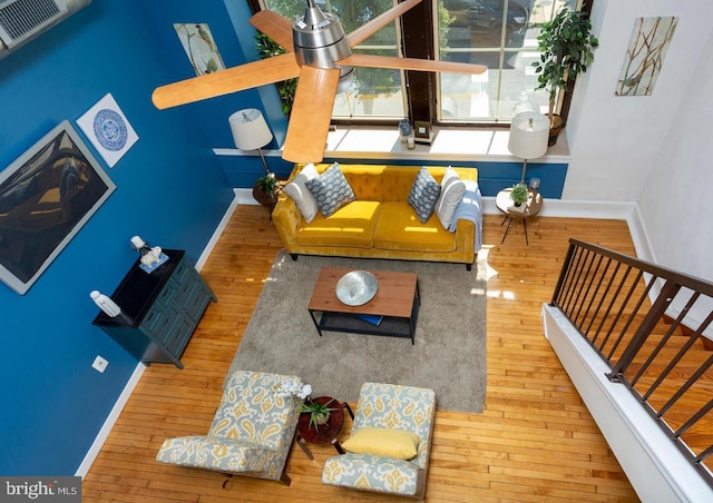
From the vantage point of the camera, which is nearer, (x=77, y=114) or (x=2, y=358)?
(x=2, y=358)

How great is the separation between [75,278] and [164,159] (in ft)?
4.87

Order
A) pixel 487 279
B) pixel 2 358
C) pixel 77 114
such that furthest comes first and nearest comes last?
1. pixel 487 279
2. pixel 77 114
3. pixel 2 358

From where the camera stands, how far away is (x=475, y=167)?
4.47 m

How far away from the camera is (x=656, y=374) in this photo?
240 cm

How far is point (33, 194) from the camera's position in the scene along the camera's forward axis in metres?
3.01

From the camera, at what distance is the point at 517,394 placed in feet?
11.2

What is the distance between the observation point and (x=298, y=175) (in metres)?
4.42

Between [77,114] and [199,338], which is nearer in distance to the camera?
[77,114]

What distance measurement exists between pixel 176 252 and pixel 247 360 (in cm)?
119

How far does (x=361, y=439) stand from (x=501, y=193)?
111 inches

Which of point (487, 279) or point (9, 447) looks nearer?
point (9, 447)

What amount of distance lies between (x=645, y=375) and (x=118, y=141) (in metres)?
4.28

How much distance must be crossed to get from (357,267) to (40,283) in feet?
8.77

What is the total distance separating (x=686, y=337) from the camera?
2.82 meters

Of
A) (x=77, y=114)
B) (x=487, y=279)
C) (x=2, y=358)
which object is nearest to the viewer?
(x=2, y=358)

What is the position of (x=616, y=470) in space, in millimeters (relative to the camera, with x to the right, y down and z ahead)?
(1778, 1496, 2947)

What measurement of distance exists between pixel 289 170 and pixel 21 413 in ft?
10.9

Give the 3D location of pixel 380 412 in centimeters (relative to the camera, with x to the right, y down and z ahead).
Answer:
(17, 114, 304)

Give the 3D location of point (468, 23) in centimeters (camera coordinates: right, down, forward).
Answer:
(101, -205, 388)

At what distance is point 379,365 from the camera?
147 inches

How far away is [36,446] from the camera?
309 centimetres

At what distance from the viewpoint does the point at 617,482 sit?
2895 millimetres
